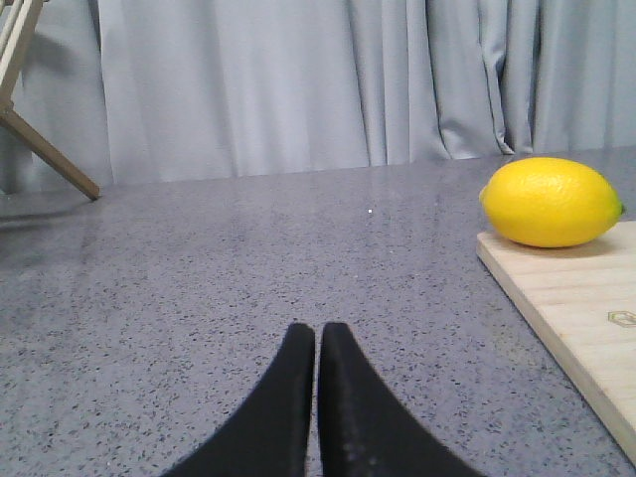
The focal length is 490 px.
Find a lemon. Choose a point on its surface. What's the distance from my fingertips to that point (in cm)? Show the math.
Where the fingertips would meet: at (316, 357), depth: about 11.6 cm
Lemon: at (540, 201), depth: about 32.5 cm
Forward = object depth - fingertip depth = 32.5 - 11.6 = 20.9 cm
Right of the fingertips: about 14.6 cm
Down from the fingertips: about -4.4 cm
Total distance = sqrt(forward^2 + right^2 + down^2) = sqrt(20.9^2 + 14.6^2 + (-4.4)^2) = 25.9 cm
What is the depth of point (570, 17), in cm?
63.7
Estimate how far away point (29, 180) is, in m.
0.730
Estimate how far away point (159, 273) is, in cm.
41.7
